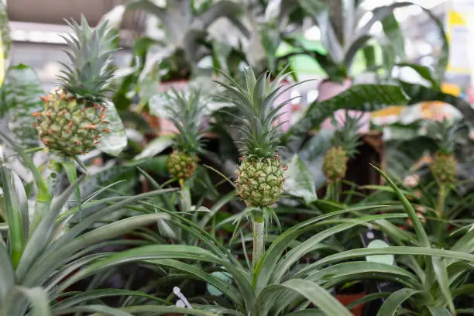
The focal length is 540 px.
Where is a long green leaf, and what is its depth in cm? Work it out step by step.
Pixel: (144, 255)
Edge pixels: (60, 286), (211, 252)
Size in the image = √((211 - 60)² + (286 - 252)²) = 155 px
Real size ≈ 17.9 cm
Distance from the camera = focal length × real size / size in the image = 540 × 17.9 / 155 = 62.4 cm
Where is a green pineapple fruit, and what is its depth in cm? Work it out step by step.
Pixel: (258, 138)
Edge pixels: (252, 70), (262, 206)
Size in the image = √((262 - 252)² + (206 - 70)²) = 136 px
Real size ≈ 18.4 cm
Distance from the camera = focal length × real size / size in the image = 540 × 18.4 / 136 = 73.1 cm
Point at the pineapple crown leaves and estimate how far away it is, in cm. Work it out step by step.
Pixel: (257, 111)
Edge pixels: (250, 67), (263, 157)
Size in the image = √((263 - 250)² + (157 - 67)²) = 91 px
Real size ≈ 12.2 cm
Distance from the camera = focal length × real size / size in the image = 540 × 12.2 / 91 = 72.4 cm
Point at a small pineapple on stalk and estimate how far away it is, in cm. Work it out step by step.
Pixel: (79, 94)
Edge pixels: (63, 154), (102, 22)
Size in the image = √((102 - 63)² + (154 - 22)²) = 138 px
Real size ≈ 17.3 cm
Distance from the camera = focal length × real size / size in the image = 540 × 17.3 / 138 = 67.7 cm
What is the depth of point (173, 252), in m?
0.65
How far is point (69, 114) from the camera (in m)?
0.67
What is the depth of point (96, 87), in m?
0.70
